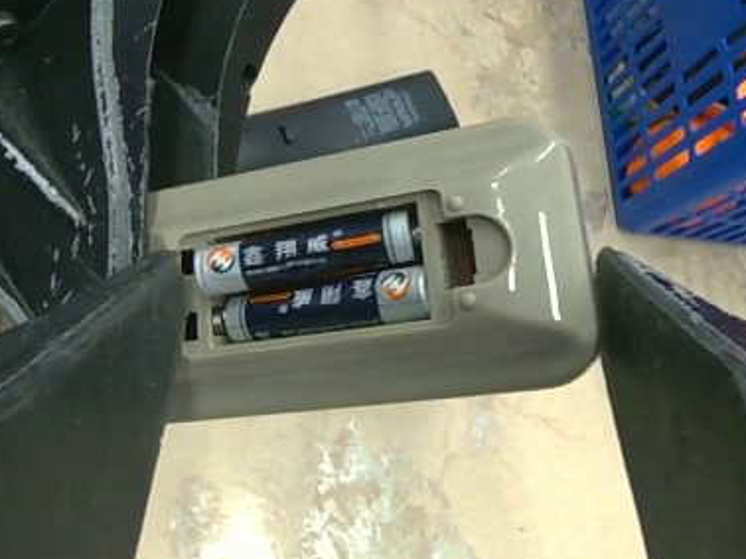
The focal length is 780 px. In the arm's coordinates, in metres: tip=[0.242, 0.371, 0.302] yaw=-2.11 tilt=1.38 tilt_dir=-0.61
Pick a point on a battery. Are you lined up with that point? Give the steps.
Battery: pixel (362, 301)
Going straight down, the gripper lands at: (389, 267)
Error right in the image ~ -0.007 m
Error up in the image ~ -0.009 m
Image right, in the arm's axes = (cos(yaw), sin(yaw)) = (cos(-2.11), sin(-2.11)) = (-0.513, -0.858)
Image up, in the arm's axes = (-sin(yaw), cos(yaw)) = (0.858, -0.513)
Move = error right * image right + error up * image up = -0.007 * (-0.513, -0.858) + (-0.009) * (0.858, -0.513) = (-0.004, 0.011) m
Target = tip + move = (0.242, 0.371) + (-0.004, 0.011) = (0.238, 0.382) m
Distance to move = sqrt((-0.004)**2 + 0.011**2) = 0.012 m
Lined up (within 0.02 m)? 0.012 < 0.02, so yes
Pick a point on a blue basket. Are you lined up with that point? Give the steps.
Blue basket: pixel (699, 14)
Going straight down, the gripper lands at: (389, 267)
Error right in the image ~ 0.239 m
Error up in the image ~ 0.241 m
Image right, in the arm's axes = (cos(yaw), sin(yaw)) = (cos(-2.11), sin(-2.11)) = (-0.513, -0.858)
Image up, in the arm's axes = (-sin(yaw), cos(yaw)) = (0.858, -0.513)
Move = error right * image right + error up * image up = 0.239 * (-0.513, -0.858) + 0.241 * (0.858, -0.513) = (0.084, -0.329) m
Target = tip + move = (0.242, 0.371) + (0.084, -0.329) = (0.326, 0.042) m
Distance to move = sqrt(0.084**2 + (-0.329)**2) = 0.340 m
Lined up (within 0.02 m)? 0.340 >= 0.02, so no
